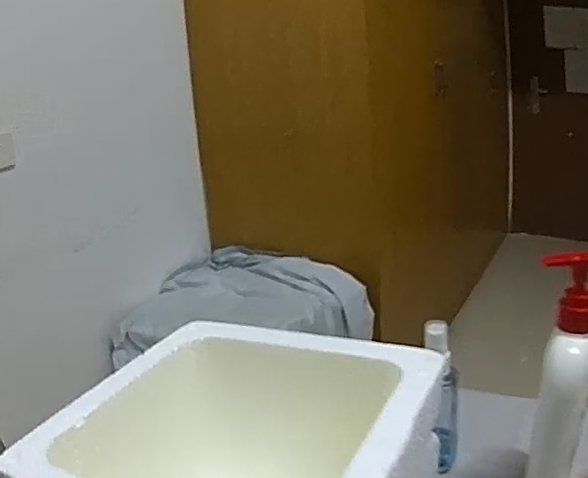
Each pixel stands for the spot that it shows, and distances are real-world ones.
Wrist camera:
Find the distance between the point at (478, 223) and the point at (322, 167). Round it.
5 ft
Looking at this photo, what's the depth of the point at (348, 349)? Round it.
1 ft
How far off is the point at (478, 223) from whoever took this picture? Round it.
9 ft
